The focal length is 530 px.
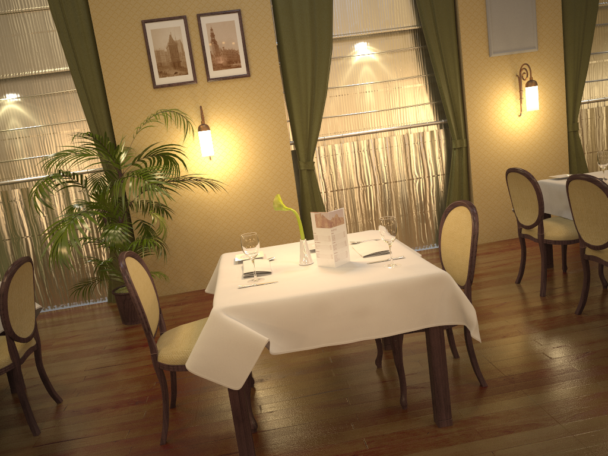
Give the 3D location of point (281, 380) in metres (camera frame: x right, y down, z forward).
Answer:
(-0.13, 0.90, 3.12)

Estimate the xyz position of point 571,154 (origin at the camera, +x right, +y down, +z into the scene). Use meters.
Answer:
(2.86, -0.78, 5.62)

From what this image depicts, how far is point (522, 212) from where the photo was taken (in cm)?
401

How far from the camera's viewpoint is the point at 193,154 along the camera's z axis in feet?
16.8

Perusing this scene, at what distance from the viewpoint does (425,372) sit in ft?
9.77

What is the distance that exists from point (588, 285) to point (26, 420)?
140 inches

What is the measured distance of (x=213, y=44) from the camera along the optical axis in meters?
4.97

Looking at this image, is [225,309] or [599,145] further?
[599,145]

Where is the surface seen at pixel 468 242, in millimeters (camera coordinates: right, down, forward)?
(826, 73, 2639)

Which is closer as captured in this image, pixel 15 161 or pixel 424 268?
pixel 424 268

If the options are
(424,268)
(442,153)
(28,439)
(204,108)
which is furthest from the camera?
(442,153)

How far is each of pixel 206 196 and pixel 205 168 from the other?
0.92 ft

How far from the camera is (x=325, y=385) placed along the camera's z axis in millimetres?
2986

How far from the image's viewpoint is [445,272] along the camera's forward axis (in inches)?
89.4

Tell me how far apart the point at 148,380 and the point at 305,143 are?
2.81 m

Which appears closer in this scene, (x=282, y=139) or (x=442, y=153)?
(x=282, y=139)

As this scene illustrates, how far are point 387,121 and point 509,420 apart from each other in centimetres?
370

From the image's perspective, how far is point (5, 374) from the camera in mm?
3799

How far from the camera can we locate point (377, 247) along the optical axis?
2764 mm

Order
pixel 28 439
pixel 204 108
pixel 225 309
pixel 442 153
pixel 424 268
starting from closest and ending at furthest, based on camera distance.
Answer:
pixel 225 309, pixel 424 268, pixel 28 439, pixel 204 108, pixel 442 153

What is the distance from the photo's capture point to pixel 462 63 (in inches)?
209

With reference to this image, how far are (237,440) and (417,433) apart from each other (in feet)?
2.69

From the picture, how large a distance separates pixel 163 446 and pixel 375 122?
3929 millimetres
